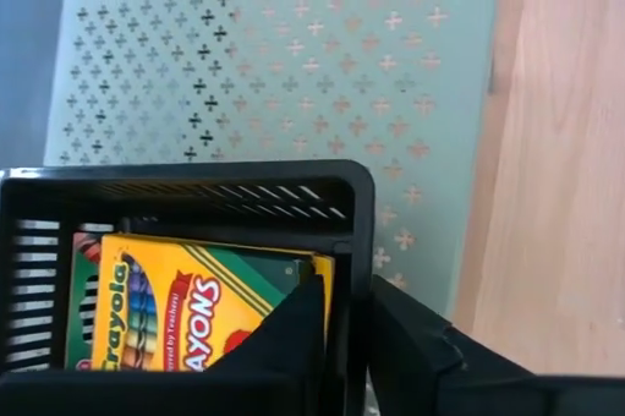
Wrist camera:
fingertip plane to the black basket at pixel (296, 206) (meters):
0.02
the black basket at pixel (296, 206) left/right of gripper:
left
